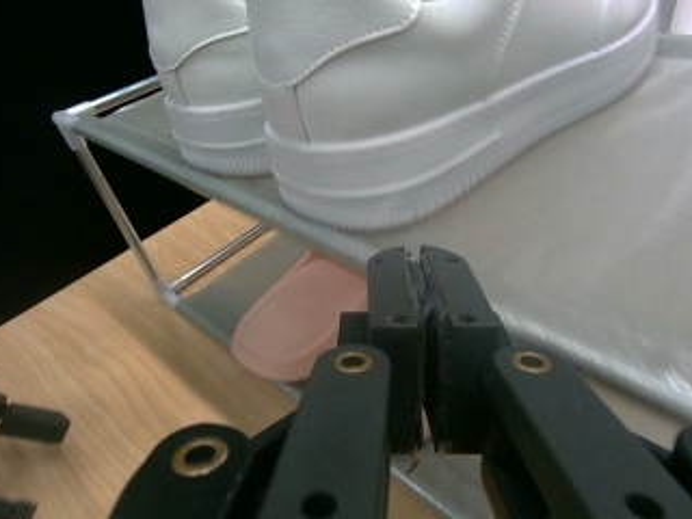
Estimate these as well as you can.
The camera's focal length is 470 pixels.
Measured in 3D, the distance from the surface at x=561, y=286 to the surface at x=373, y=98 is 9 centimeters.
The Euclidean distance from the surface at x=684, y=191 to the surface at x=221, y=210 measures 49 centimeters.
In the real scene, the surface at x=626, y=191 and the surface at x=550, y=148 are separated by 4 centimeters, point to point.
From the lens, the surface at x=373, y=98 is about 16 centimeters away.
